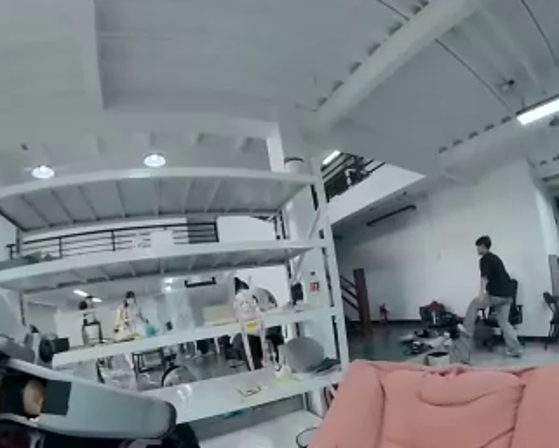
Which is the closer of the two, the spot at (465, 293) or the spot at (483, 131)? Answer in a sentence.
Between the spot at (483, 131) and the spot at (465, 293), the nearer to the camera turns out to be the spot at (483, 131).
At what distance from the camera does the spot at (451, 246) appear? Answer in a sentence.
The distance from the camera to the spot at (451, 246) is 4.24m.
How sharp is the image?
Somewhat soft and grainy.
Report the depth difference of the spot at (168, 206) with respect to the chair @ (465, 429). Answer in a sentence.
From the viewpoint, the spot at (168, 206) is farther than the chair @ (465, 429) by approximately 1.35m.
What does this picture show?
It shows a spacious white indoor workspace with metal shelves, several people in the background and pink fabric up close.
Next, the distance between the spot at (465, 293) and the chair @ (465, 429). Answer in a sentence.
A straight line from the spot at (465, 293) to the chair @ (465, 429) would be 4.42m long.
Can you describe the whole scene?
A large white room with a high ceiling is seen past a white metal shelving unit that has a few items on it. A person in a dark top is on the right near a pile of things on the floor, and more people are visible behind the shelves on the left. Pink fabric fills the lower right corner, and part of a grey and black device shows at the lower left.
